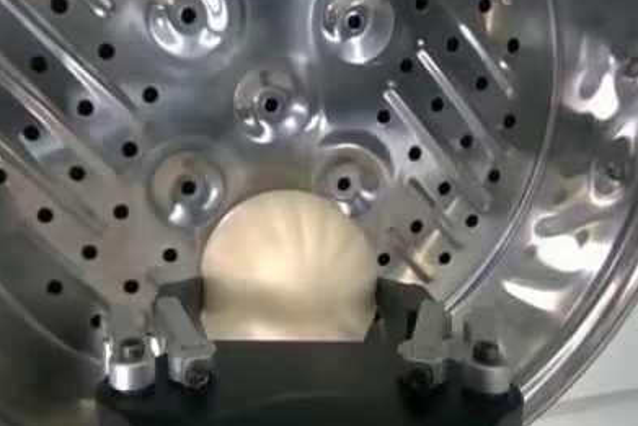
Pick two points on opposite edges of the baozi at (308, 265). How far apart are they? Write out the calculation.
Real span: about 7.6 cm
Edge pixels: (201, 265), (377, 265)
Apparent span = 377 - 201 = 176 px
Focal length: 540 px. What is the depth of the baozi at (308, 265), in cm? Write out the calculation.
Depth = focal length * real span / apparent span = 540 * 7.6 / 176 = 23.3 cm
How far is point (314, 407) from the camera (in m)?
0.14
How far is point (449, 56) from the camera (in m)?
0.25
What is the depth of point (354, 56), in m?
0.25
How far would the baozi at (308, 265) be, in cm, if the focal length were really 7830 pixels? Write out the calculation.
Depth = focal length * real span / apparent span = 7830 * 7.6 / 176 = 338.1 cm
